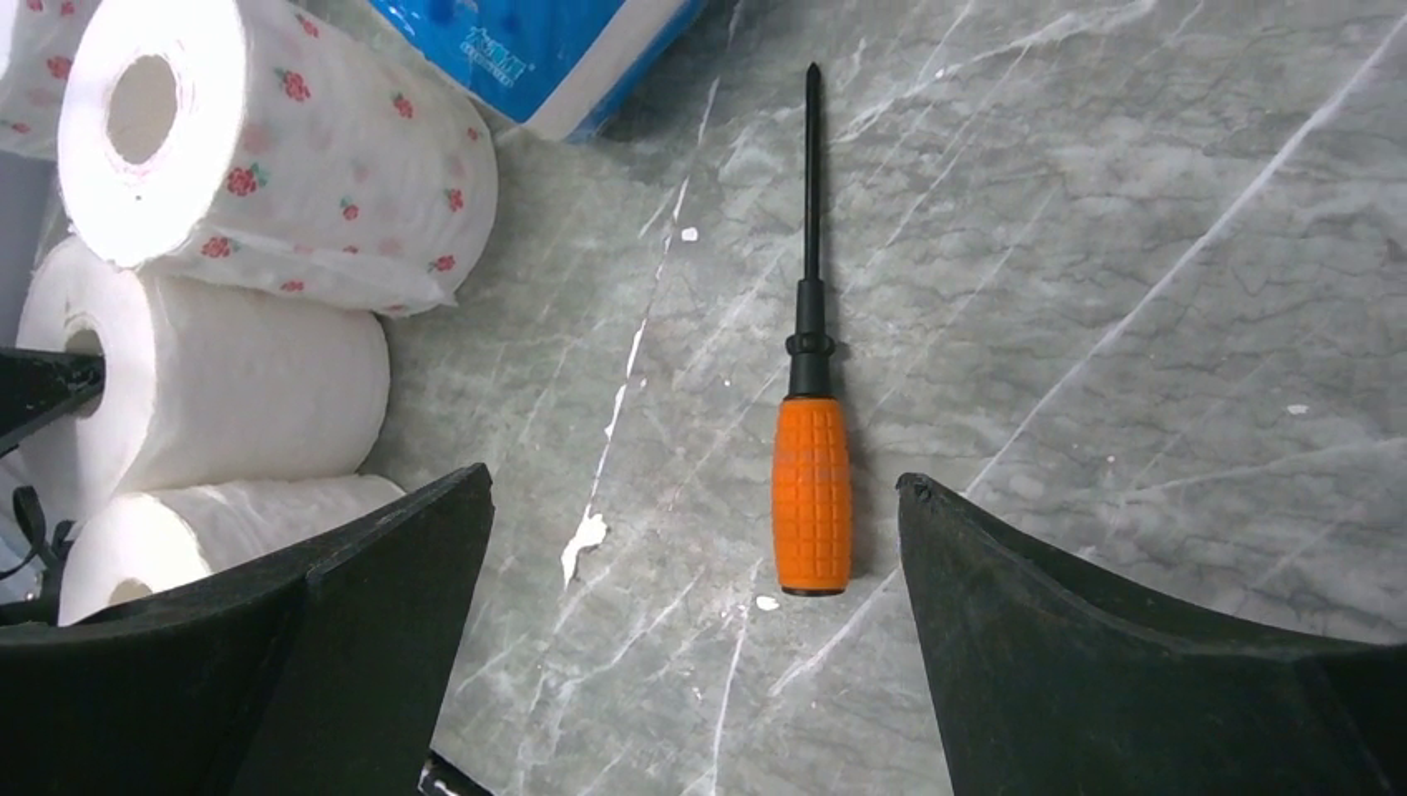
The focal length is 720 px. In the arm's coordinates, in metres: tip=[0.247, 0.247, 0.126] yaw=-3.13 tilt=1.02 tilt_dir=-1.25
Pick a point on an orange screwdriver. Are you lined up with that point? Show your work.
Orange screwdriver: at (813, 481)
Where the gripper would land if lowered vertically: (830, 473)
Gap right in the picture ~ -0.005 m
Gap up in the picture ~ -0.003 m
Picture right, in the arm's axes = (cos(yaw), sin(yaw)) = (cos(-3.13), sin(-3.13)) = (-1.000, -0.012)
Picture up, in the arm's axes = (-sin(yaw), cos(yaw)) = (0.012, -1.000)
Move = gap right * picture right + gap up * picture up = -0.005 * (-1.000, -0.012) + (-0.003) * (0.012, -1.000) = (0.005, 0.003) m
Target = tip + move = (0.247, 0.247) + (0.005, 0.003) = (0.252, 0.250) m
Length of the move = sqrt(0.005**2 + 0.003**2) = 0.006 m
Lined up (within 0.02 m)? 0.006 < 0.02, so yes
